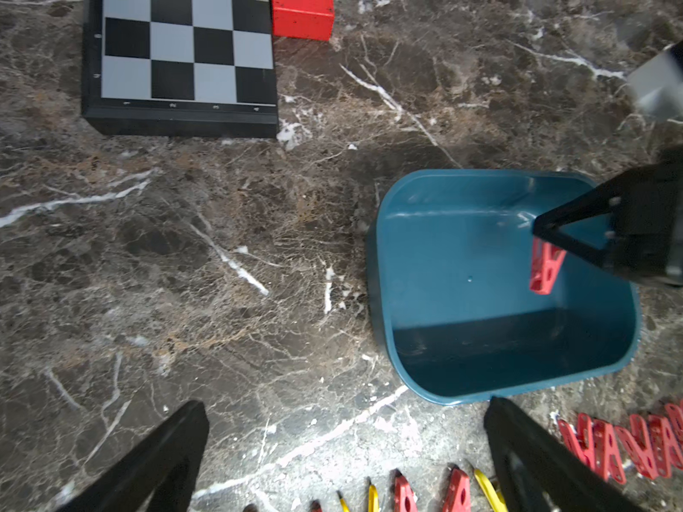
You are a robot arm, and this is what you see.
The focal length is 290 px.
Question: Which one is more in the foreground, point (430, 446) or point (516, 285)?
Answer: point (430, 446)

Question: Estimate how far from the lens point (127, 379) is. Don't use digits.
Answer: twenty-two centimetres

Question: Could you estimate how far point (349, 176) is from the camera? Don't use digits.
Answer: twenty-eight centimetres

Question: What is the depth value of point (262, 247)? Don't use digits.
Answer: twenty-five centimetres

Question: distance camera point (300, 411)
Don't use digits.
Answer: twenty-four centimetres

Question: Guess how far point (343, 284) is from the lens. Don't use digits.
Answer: twenty-seven centimetres

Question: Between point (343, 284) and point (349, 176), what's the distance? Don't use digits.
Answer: ten centimetres

